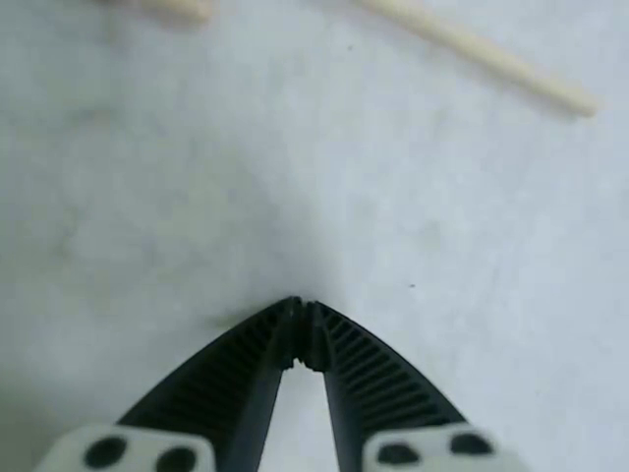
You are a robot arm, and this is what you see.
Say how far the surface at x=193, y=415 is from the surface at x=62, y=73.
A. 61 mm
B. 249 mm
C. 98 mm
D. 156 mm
C.

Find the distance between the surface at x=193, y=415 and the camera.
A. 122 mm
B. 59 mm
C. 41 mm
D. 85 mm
D.

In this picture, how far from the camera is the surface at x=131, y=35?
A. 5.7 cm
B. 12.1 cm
B.

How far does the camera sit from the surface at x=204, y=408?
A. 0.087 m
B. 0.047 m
A.

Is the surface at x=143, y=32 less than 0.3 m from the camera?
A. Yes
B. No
A.

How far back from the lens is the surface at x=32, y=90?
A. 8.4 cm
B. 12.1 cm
B.

